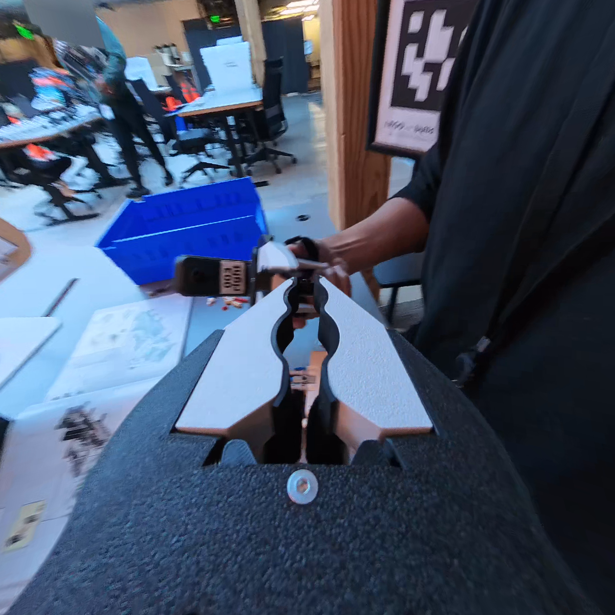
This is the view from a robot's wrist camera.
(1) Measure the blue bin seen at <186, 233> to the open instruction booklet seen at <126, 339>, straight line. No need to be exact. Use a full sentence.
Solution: The distance from the blue bin seen at <186, 233> to the open instruction booklet seen at <126, 339> is 20 centimeters.
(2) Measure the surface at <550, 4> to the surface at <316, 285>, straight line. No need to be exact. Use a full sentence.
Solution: The distance from the surface at <550, 4> to the surface at <316, 285> is 24 centimeters.
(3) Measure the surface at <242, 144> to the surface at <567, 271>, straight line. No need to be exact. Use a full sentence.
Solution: The distance from the surface at <242, 144> to the surface at <567, 271> is 383 centimeters.
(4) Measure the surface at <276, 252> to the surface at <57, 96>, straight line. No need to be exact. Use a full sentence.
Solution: The distance from the surface at <276, 252> to the surface at <57, 96> is 654 centimeters.
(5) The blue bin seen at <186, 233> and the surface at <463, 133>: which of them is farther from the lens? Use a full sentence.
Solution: Of the blue bin seen at <186, 233> and the surface at <463, 133>, the one farther from the camera is the blue bin seen at <186, 233>.
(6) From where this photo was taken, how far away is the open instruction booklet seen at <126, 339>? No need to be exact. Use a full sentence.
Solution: The distance from the camera to the open instruction booklet seen at <126, 339> is 41 centimeters.
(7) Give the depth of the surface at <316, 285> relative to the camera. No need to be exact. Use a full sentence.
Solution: The surface at <316, 285> lies at roughly 13 centimeters from the camera.
